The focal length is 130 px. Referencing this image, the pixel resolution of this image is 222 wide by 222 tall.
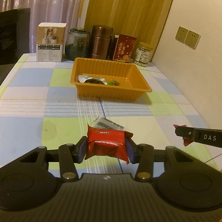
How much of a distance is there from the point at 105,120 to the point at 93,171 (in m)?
0.14

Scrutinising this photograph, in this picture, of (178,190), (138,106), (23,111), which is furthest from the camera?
(138,106)

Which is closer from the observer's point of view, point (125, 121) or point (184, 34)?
point (125, 121)

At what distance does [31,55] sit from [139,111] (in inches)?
24.67

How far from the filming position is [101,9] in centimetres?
52.2

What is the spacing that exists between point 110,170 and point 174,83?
0.63 m

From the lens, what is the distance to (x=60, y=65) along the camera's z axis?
53.7cm

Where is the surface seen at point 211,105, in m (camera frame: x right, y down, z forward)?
(0.460, -0.024, 0.452)

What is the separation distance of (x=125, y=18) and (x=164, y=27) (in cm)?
28.9

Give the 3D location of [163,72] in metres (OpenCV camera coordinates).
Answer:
(0.344, -0.247, 0.749)

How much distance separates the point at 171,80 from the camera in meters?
0.69

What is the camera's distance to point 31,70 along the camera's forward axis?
457 millimetres

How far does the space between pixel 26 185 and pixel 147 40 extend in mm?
891

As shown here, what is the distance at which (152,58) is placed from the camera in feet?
2.77

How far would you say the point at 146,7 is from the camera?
552mm

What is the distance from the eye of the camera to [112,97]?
44.1 centimetres

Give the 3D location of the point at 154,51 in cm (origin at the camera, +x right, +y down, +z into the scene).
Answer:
(31.3, -42.2, 79.8)

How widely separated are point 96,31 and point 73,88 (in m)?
0.33

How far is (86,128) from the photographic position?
1.078ft

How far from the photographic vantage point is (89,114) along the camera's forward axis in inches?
14.63

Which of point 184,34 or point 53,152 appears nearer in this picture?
point 53,152

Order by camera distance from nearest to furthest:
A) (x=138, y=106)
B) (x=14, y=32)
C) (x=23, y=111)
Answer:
(x=23, y=111)
(x=138, y=106)
(x=14, y=32)

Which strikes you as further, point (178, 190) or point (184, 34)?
point (184, 34)
